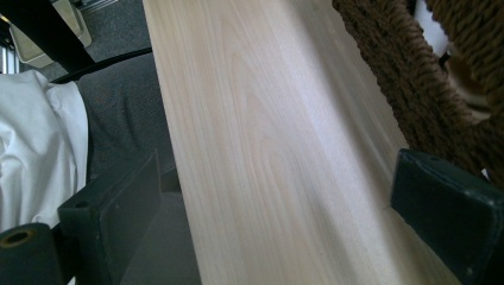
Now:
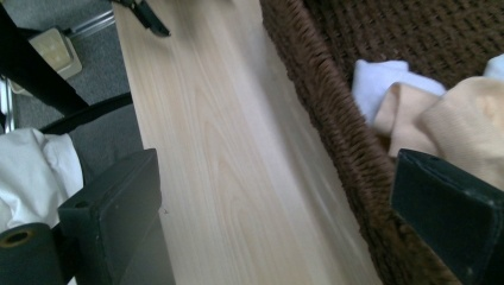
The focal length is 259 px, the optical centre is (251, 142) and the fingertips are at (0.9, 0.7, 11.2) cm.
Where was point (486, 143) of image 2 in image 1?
out of view
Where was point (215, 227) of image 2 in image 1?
[241, 169]
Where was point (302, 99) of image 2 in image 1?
[351, 25]
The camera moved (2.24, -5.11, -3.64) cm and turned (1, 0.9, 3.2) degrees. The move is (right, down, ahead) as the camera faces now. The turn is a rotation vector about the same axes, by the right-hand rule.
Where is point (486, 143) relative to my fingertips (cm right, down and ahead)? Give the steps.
Same point in image 1: out of view, so can't triangulate
Depth ≈ 16.0 cm
Right of the camera = (x - centre x) · depth / focal length = (486 - 251) · 16.0 / 259 = 14.5 cm
Down from the camera = (y - centre y) · depth / focal length = (143 - 142) · 16.0 / 259 = 0.1 cm
From the fingertips = (right, down, depth) - fingertips = (14.5, 0.1, 16.0) - (0.9, 0.7, 11.2) = (13.6, -0.6, 4.8) cm
Would closing now pinch that exact spot? no
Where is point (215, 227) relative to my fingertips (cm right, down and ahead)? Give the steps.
Same point in image 1: (241, 169)
Lens distortion: small
Without the rotation = (241, 169) rotated by (-1, -0.9, -3.2) degrees = (239, 174)
Disparity in y = 174 - 227 = -53 px
Pixels from centre = 174 - 142 = 32 px
Depth = (focal length · move down - pixels from centre · move ahead) / disparity = (259 · (-5.11) - 32 · (-3.64)) / (-53) = (-1323.49 - (-116.48)) / (-53) = -1207.01 / (-53) = 22.8 cm
Right of the camera = (x - centre x) · depth / focal length = (215 - 251) · 22.8 / 259 = -3.2 cm
Down from the camera = (y - centre y) · depth / focal length = (227 - 142) · 22.8 / 259 = 7.5 cm
From the fingertips = (right, down, depth) - fingertips = (-3.2, 7.5, 22.8) - (0.9, 0.7, 11.2) = (-4.1, 6.8, 11.6) cm
Would closing now pinch that exact spot? no
